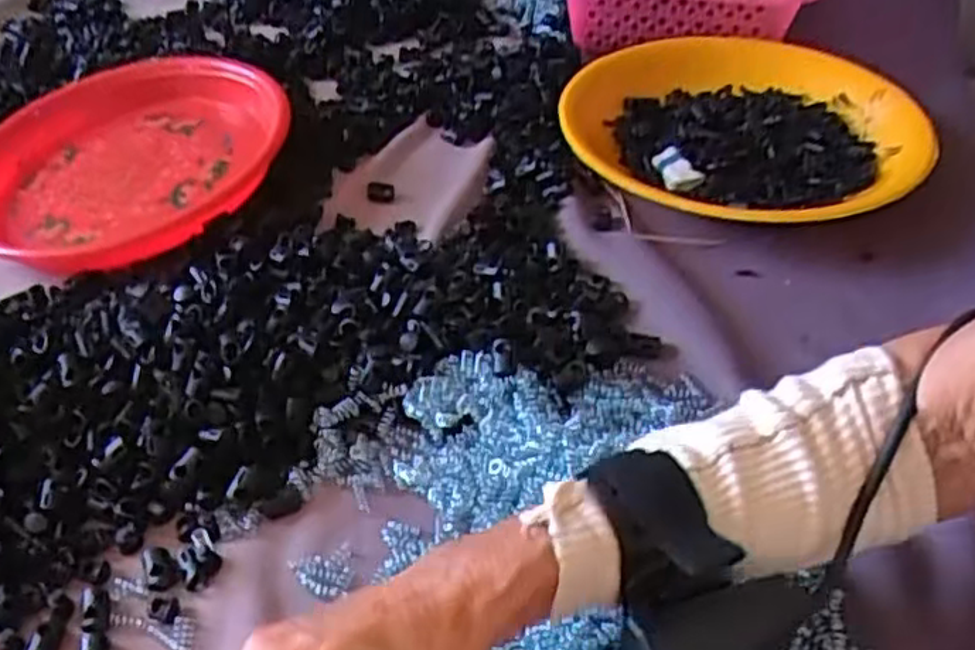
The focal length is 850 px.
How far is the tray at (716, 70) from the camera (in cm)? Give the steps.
Endpoints: (558, 120), (940, 142)
Real size ~ 27.9 cm
Size in pixels = sqrt((940 - 558)**2 + (142 - 120)**2) = 383 px
Depth = focal length * real size / size in pixels = 850 * 27.9 / 383 = 61.9 cm
